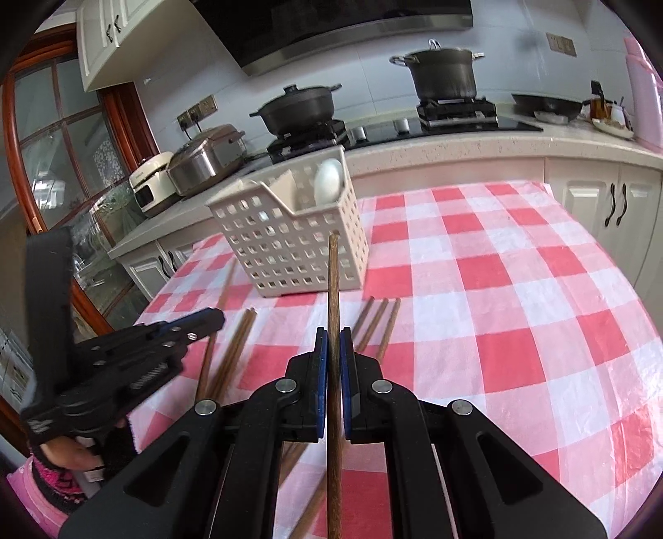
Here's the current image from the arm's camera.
**what depth is the table at column 518, row 298 at**
About 20.4 cm

**what depth is the spot at pixel column 275, row 203 at**
About 24.1 cm

**what depth is the spot at pixel column 209, row 123 at**
About 99.9 cm

**what depth is the white spoon at column 329, row 180 at**
About 26.7 cm

